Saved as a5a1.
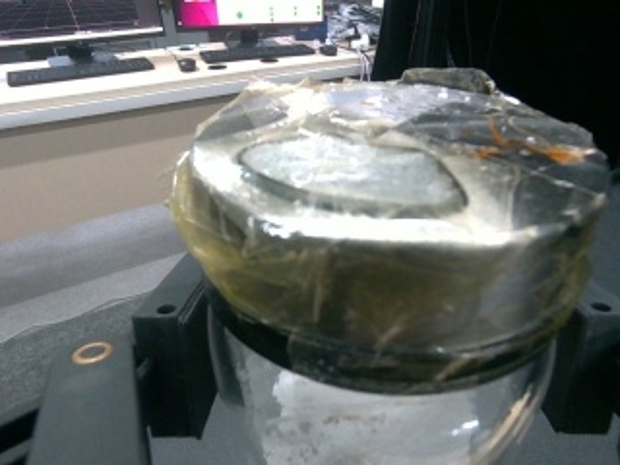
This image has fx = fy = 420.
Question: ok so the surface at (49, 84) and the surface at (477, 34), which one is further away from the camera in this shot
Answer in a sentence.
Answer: I'd go with the surface at (49, 84).

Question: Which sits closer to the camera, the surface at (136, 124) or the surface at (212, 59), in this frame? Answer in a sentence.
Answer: The nearer one is the surface at (136, 124).

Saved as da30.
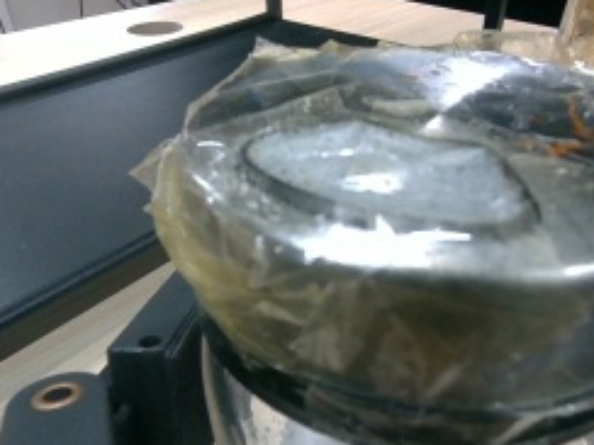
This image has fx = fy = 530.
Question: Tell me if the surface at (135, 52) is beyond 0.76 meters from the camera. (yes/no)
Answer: no

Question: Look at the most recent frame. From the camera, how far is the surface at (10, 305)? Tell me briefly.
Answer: 0.17 meters, roughly.

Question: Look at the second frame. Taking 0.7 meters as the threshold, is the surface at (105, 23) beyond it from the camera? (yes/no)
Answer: no

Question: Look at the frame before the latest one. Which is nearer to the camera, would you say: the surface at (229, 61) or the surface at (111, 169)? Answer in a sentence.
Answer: That's the surface at (111, 169).

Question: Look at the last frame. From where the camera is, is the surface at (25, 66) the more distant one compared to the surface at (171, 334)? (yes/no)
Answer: yes

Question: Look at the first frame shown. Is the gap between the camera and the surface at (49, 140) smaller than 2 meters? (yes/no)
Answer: yes

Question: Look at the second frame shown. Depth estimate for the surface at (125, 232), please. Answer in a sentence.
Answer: Its depth is about 0.21 meters.

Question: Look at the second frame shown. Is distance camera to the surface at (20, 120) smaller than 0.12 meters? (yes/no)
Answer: no

